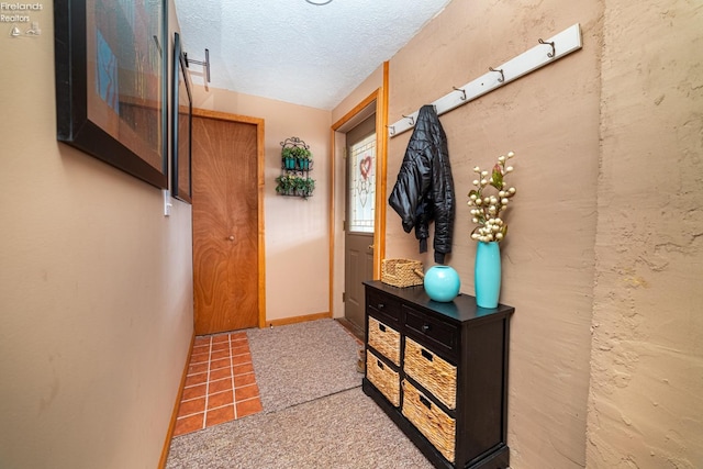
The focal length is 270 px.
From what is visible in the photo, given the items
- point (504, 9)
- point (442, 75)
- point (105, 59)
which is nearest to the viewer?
point (105, 59)

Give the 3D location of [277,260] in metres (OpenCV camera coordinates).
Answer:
(-0.84, 0.30, 3.08)

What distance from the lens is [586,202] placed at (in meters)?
1.07

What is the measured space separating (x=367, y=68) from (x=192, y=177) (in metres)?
1.94

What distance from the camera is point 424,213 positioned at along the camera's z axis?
5.70 feet

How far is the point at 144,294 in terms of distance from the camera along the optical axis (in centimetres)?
106

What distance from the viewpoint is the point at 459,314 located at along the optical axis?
1.24 metres

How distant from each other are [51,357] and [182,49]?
2.41 meters

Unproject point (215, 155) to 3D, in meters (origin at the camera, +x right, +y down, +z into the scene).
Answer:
(-1.39, -0.81, 2.79)

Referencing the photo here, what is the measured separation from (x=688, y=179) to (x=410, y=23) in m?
1.75

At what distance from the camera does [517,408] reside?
1.31 meters

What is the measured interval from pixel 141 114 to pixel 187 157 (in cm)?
126

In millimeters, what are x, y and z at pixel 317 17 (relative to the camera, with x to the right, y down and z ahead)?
(-219, -1419, 1780)

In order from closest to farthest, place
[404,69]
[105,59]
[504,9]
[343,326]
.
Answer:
[105,59]
[504,9]
[404,69]
[343,326]

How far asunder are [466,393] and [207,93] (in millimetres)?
3214

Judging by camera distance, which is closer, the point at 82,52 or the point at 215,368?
the point at 82,52

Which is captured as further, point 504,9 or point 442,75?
point 442,75

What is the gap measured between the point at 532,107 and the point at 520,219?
20.0 inches

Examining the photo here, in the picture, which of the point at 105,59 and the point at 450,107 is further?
the point at 450,107

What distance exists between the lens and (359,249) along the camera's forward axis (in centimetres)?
294

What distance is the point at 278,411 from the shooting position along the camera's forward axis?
1.68 metres

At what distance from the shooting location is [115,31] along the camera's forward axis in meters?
0.73

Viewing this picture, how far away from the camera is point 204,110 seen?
2.67 meters
